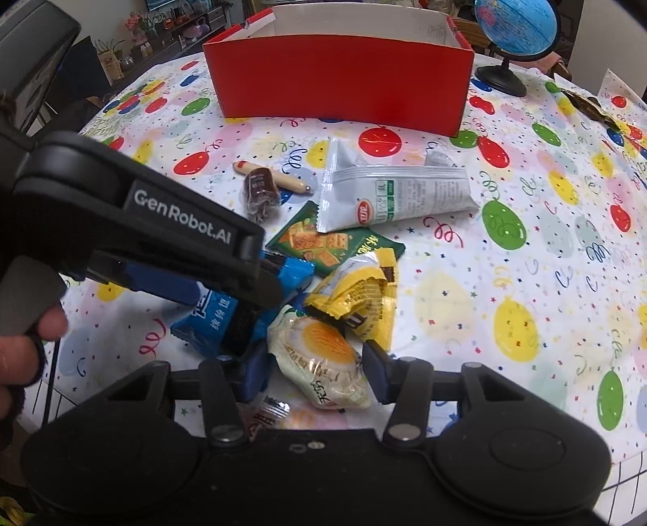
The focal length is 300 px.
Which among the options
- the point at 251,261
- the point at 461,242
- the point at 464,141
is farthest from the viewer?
the point at 464,141

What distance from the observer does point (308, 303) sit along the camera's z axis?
0.551 feet

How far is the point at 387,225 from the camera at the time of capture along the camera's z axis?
22.1 centimetres

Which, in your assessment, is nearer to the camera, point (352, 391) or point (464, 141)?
point (352, 391)

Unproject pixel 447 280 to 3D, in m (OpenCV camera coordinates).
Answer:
(0.089, 0.003, 0.194)

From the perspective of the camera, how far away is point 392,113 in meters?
0.273

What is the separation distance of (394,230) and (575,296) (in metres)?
0.164

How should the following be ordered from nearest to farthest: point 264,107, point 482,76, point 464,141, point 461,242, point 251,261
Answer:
point 251,261
point 461,242
point 464,141
point 264,107
point 482,76

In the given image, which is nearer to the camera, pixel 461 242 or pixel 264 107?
pixel 461 242

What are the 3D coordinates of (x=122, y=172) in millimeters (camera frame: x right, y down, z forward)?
(-50, -27, 62)

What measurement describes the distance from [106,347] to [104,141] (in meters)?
0.356

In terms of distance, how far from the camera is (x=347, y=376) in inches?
4.94

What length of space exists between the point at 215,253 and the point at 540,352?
204mm

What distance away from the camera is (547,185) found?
0.235m

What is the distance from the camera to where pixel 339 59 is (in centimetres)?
22.7

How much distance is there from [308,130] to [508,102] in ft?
1.022

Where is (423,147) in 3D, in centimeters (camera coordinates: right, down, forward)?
(10.5, -12.7, 26.7)

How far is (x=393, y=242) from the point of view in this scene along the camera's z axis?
202mm

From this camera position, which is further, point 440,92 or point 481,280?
point 440,92

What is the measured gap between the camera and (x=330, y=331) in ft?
0.479

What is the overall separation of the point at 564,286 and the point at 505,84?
0.364 m

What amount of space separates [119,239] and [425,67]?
0.273m

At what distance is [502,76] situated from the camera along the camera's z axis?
1.132ft
